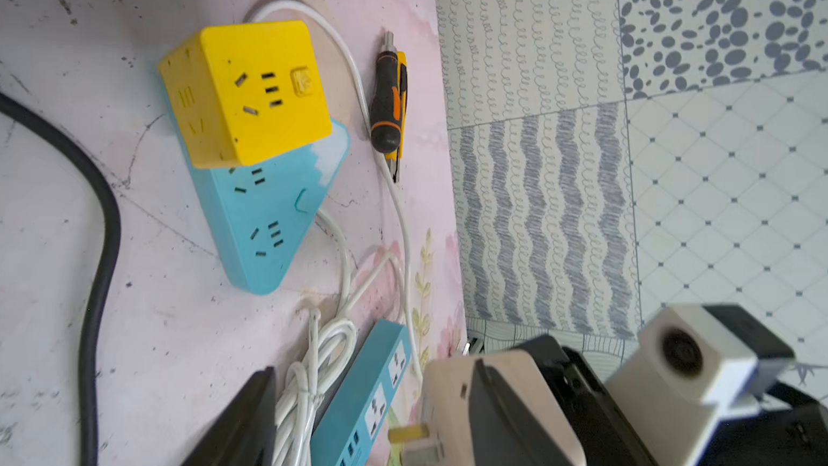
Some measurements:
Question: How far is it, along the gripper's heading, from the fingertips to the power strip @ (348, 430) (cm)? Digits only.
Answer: 11.8

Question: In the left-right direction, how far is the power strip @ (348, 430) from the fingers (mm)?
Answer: left 22

